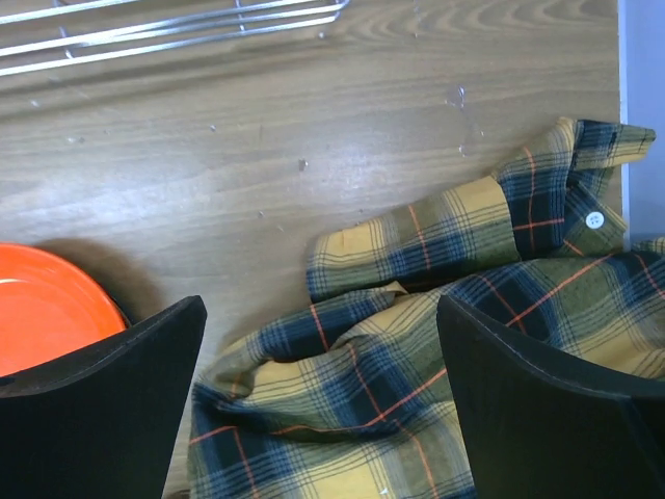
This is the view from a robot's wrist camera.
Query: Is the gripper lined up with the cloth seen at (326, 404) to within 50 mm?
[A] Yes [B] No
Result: B
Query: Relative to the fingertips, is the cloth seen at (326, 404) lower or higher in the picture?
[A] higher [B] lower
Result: B
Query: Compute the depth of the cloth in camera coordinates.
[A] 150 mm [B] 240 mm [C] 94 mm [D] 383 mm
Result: B
